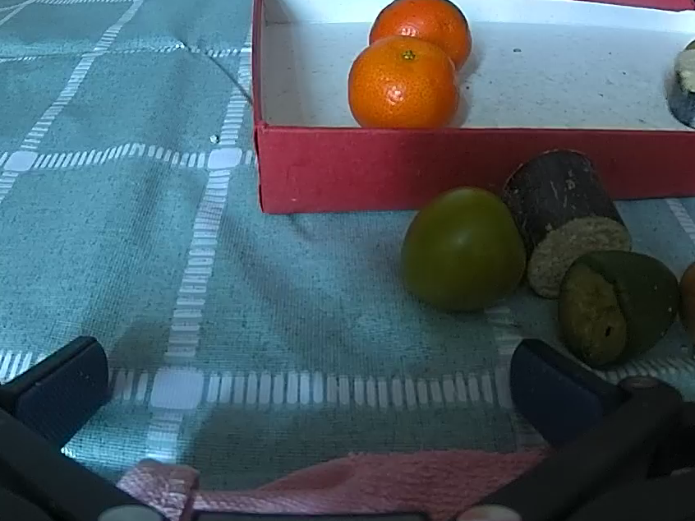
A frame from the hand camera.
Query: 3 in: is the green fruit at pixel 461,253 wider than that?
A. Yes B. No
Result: B
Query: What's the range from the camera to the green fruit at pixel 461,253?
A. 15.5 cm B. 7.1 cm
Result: A
